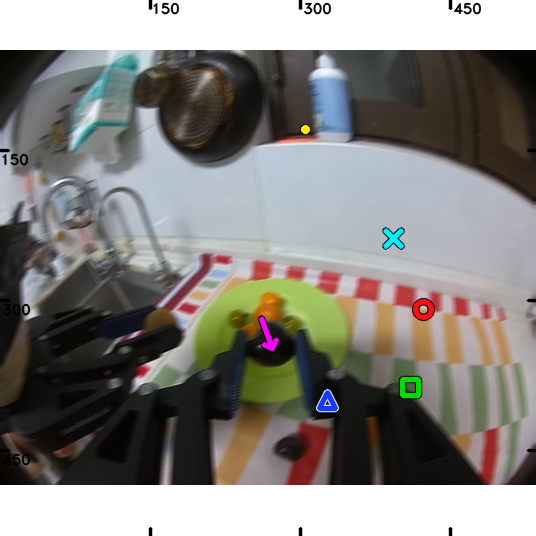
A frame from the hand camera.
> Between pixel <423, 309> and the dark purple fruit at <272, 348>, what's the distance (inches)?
approx 12.8 in
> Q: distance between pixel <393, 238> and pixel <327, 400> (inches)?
I'd say 12.6 in.
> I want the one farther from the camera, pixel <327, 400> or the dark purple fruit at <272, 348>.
The farther one is the dark purple fruit at <272, 348>.
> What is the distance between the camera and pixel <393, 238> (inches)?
Pixel <393, 238> sits about 11.8 in away.
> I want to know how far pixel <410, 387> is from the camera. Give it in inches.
Around 7.6 in.
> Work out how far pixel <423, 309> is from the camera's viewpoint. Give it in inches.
Roughly 11.5 in from the viewpoint.
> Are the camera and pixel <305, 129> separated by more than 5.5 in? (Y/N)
Y
